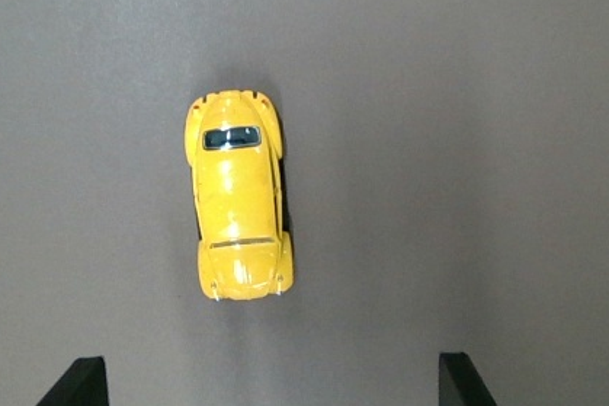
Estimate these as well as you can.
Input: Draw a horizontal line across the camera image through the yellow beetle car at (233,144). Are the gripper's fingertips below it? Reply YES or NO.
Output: YES
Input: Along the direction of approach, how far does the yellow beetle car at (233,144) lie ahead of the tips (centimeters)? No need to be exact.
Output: about 11 cm
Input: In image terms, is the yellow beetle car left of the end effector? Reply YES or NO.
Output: YES
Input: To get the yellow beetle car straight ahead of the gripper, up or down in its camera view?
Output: up
